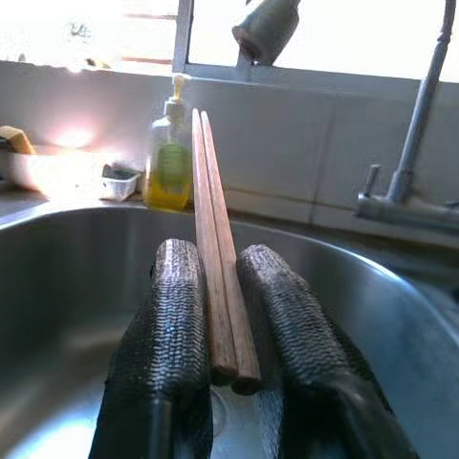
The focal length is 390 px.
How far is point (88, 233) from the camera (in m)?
0.54
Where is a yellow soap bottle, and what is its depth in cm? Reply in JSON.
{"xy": [168, 184], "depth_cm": 56.4}
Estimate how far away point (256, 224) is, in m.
0.56
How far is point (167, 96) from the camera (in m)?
0.60
